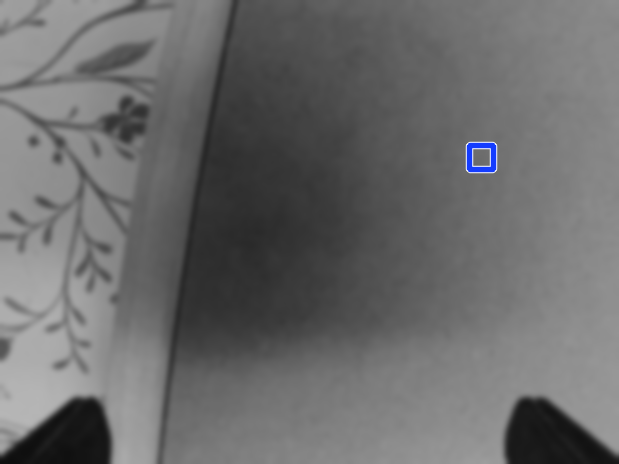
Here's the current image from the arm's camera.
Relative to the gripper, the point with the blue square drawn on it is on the right.
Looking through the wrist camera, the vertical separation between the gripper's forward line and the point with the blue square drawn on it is 0.014 m up.
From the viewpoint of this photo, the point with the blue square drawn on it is 0.176 m away.
